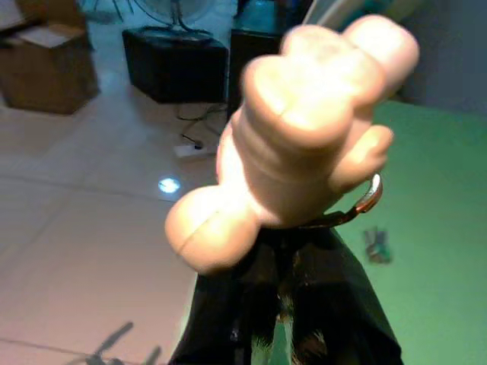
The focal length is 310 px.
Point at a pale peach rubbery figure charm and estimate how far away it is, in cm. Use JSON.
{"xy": [268, 172], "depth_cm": 6.1}
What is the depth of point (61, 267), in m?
0.831
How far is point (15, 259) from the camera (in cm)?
83.9
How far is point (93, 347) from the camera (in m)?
0.707
